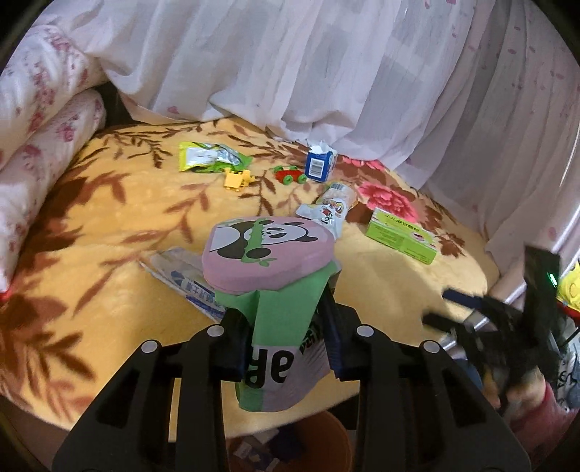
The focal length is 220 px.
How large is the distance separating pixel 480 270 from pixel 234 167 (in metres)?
0.574

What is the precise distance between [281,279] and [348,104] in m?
0.633

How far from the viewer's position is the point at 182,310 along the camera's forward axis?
0.165 meters

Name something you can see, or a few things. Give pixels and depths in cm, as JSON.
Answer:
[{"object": "bed", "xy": [381, 290], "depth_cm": 25.6}, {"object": "panda pack", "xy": [270, 254], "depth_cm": 9.2}]

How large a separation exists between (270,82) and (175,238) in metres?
0.446

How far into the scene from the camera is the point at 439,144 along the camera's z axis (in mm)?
678

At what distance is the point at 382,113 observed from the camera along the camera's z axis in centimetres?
63.4

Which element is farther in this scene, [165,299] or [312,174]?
[312,174]

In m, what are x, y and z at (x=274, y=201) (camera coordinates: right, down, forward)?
(-0.028, -0.058, 0.369)

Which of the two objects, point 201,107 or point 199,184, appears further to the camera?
point 201,107

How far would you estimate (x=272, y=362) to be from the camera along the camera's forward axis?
0.080 metres

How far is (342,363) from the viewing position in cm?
6.6

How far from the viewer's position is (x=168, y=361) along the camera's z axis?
64 millimetres

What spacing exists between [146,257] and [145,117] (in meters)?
0.449

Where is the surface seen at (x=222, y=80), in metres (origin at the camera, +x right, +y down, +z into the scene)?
(-0.177, -0.400, 0.452)

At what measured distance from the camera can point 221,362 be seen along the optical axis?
6.6 centimetres

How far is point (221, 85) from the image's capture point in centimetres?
46.7

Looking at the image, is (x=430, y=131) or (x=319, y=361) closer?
(x=319, y=361)
